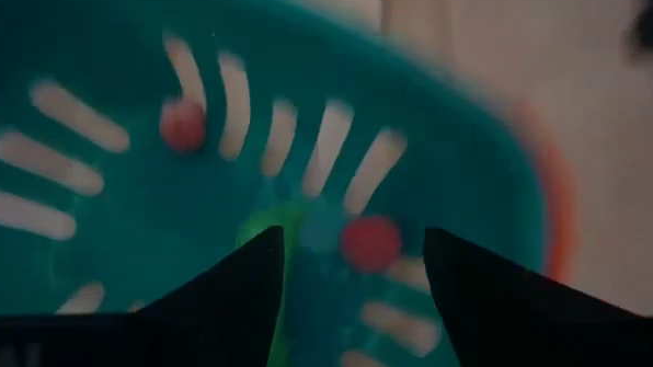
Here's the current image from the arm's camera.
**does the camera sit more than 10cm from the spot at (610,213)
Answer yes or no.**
yes

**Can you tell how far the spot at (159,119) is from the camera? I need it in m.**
approximately 0.192m

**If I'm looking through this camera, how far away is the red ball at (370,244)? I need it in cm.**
approximately 19.6cm

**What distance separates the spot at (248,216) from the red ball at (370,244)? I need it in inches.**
approximately 2.7in

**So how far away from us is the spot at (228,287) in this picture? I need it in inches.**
approximately 2.6in

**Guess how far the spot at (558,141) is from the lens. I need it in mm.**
approximately 235mm

